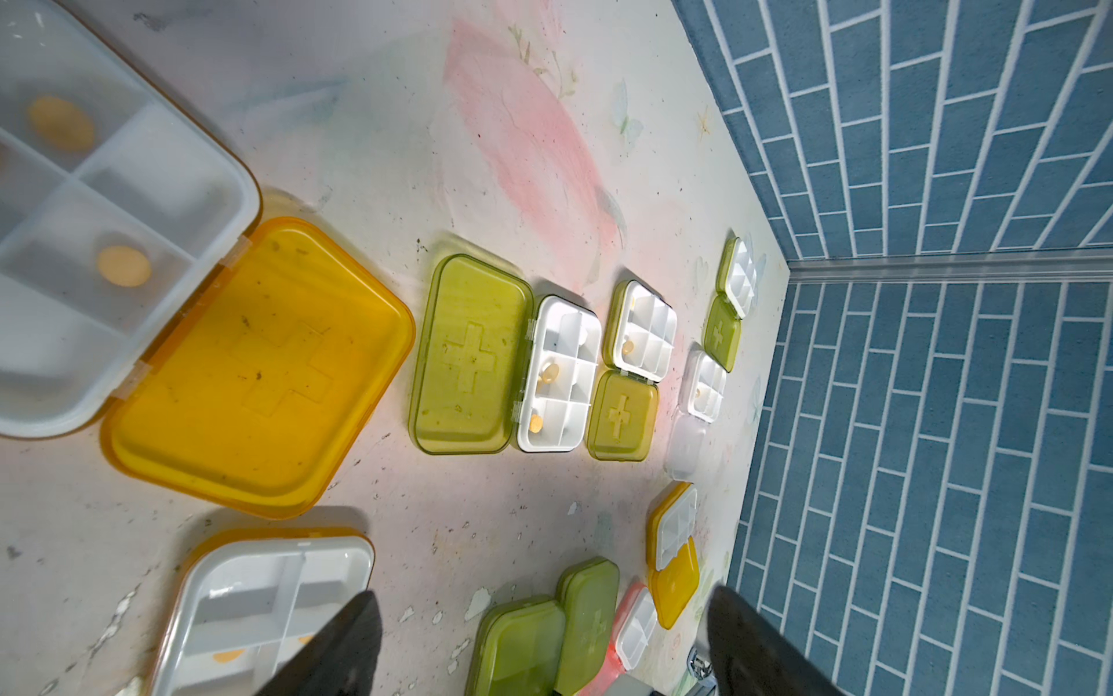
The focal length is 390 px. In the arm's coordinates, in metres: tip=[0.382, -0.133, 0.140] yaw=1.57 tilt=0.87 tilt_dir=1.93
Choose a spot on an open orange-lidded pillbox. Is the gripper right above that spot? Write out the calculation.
Open orange-lidded pillbox: at (258, 368)
Going straight down, the gripper lands at: (341, 455)
Gap right in the image: about -0.026 m
Gap up in the image: about 0.041 m
Image right, in the arm's axes = (cos(yaw), sin(yaw)) = (cos(1.57), sin(1.57)) = (0.001, 1.000)
Image up, in the arm's axes = (-sin(yaw), cos(yaw)) = (-1.000, 0.001)
Move = gap right * image right + gap up * image up = -0.026 * (0.001, 1.000) + 0.041 * (-1.000, 0.001) = (-0.041, -0.026) m
Goal = tip + move = (0.382, -0.133) + (-0.041, -0.026) = (0.341, -0.159) m
Length of the move = sqrt((-0.041)^2 + (-0.026)^2) = 0.049 m
Lined up (within 0.02 m)? 0.049 >= 0.02, so no
